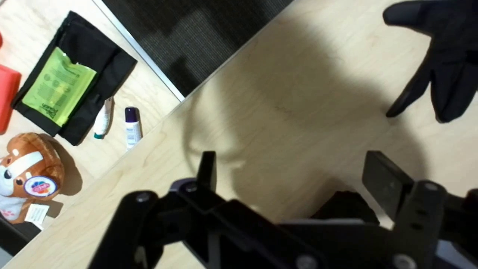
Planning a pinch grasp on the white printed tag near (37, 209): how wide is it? 2.6 centimeters.
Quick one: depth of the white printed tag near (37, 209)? 41.3 centimeters.
